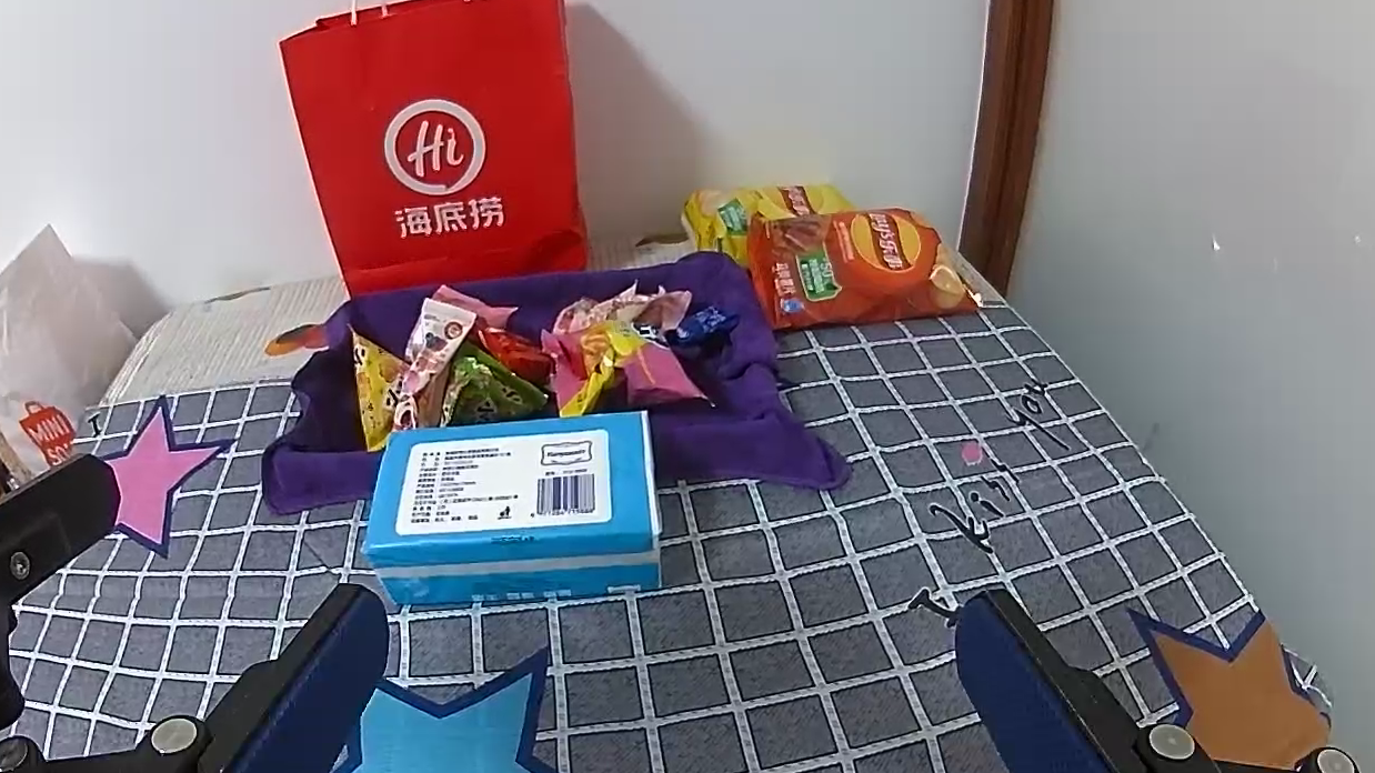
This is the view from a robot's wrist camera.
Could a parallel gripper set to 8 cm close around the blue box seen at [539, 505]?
no
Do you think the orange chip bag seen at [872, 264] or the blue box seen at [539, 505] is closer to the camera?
The blue box is closest.
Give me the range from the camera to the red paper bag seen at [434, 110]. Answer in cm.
It's about 48.2 cm away.
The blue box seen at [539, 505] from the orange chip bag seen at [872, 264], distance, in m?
0.353 m
